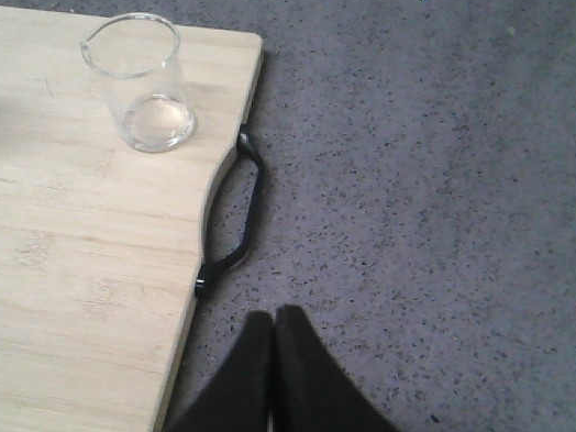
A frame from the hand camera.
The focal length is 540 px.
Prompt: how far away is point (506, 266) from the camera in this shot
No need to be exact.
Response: About 29 cm.

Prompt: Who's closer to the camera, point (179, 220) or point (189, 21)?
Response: Point (179, 220).

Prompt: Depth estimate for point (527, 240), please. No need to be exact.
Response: About 30 cm.

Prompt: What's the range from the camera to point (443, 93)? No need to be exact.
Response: About 36 cm.

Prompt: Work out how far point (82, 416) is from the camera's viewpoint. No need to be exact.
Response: About 22 cm.

